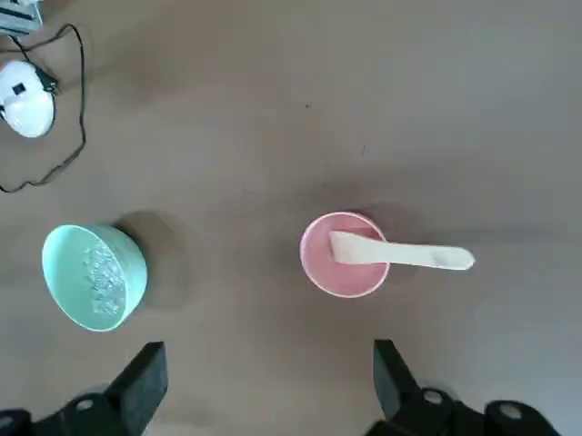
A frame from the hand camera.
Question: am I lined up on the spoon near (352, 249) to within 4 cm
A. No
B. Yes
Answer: A. No

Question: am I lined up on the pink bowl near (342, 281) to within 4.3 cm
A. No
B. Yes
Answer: A. No

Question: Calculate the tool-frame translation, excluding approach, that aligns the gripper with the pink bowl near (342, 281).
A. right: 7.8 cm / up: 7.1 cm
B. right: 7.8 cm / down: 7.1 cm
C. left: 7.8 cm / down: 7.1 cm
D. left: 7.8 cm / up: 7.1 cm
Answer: B. right: 7.8 cm / down: 7.1 cm

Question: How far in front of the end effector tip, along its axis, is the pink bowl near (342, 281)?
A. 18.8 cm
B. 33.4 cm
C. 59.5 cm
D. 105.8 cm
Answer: B. 33.4 cm

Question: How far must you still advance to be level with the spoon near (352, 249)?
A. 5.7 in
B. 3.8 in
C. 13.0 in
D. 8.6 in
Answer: C. 13.0 in

